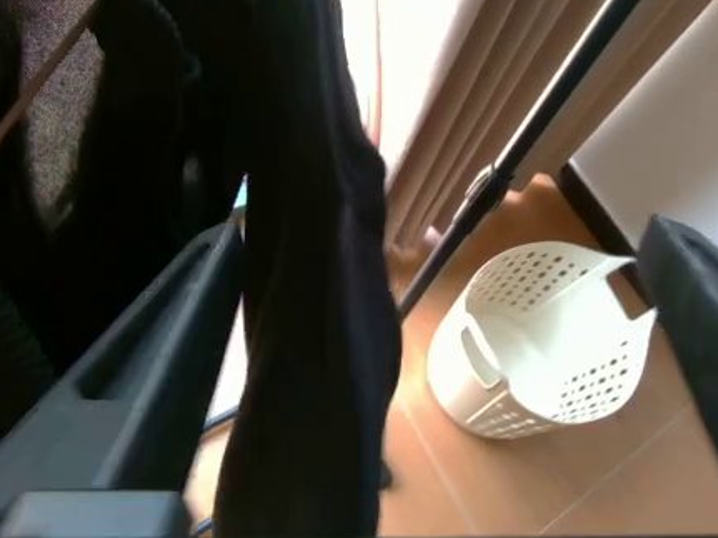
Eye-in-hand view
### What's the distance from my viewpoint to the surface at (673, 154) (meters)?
1.35

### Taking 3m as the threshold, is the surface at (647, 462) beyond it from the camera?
No.

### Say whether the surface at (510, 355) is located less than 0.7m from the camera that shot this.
No.

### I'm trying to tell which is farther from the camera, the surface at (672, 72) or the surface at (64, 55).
surface at (672, 72)

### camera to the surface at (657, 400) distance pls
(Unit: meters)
1.40

